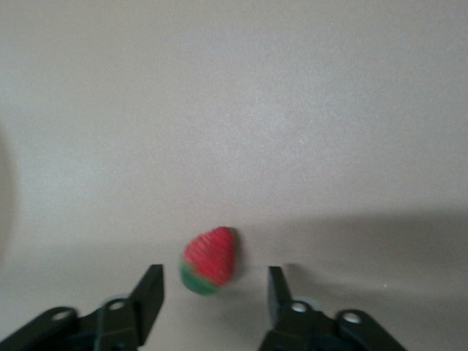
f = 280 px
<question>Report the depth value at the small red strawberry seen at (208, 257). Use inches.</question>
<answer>Around 6.8 inches.</answer>
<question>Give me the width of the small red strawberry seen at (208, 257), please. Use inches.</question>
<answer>Around 1.3 inches.</answer>
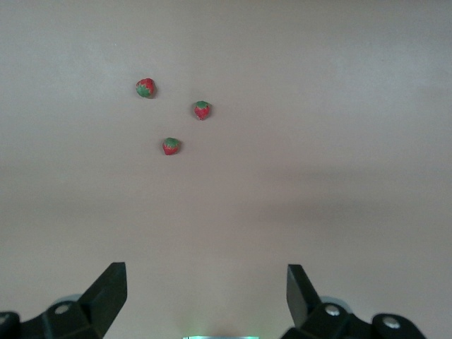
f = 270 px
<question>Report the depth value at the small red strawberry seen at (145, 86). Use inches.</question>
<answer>Around 20.5 inches.</answer>
